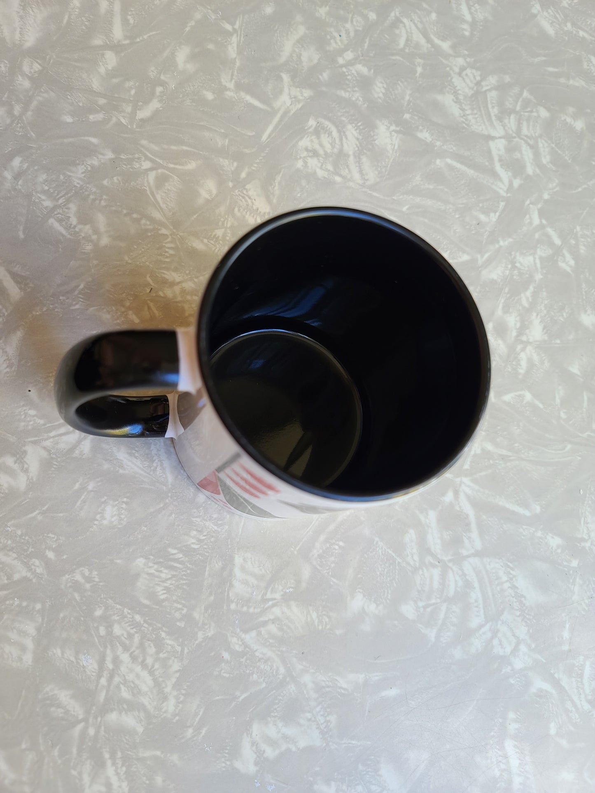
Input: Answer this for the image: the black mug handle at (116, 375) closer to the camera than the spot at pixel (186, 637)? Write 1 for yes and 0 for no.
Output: 1
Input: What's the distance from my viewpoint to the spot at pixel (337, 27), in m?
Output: 0.327 metres
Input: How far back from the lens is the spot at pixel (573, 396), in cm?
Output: 33.2 centimetres
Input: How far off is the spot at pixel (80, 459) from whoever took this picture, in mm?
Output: 285 millimetres
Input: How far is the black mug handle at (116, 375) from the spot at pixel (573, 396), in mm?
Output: 181 millimetres
